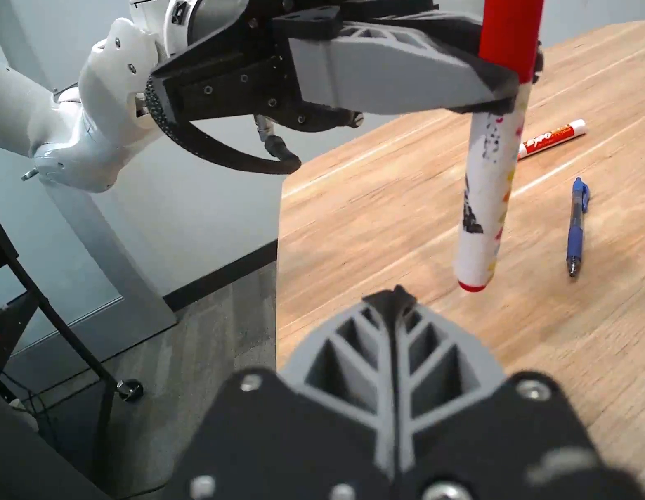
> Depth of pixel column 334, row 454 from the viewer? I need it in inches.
2.5
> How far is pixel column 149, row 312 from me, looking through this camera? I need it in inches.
83.3
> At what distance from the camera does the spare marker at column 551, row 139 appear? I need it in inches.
16.7
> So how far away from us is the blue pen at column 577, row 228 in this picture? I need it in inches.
11.5
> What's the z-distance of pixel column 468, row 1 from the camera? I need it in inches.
73.1
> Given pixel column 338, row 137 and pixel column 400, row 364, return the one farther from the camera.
pixel column 338, row 137
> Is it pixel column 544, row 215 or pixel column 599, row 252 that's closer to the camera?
pixel column 599, row 252
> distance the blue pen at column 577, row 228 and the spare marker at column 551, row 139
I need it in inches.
7.3
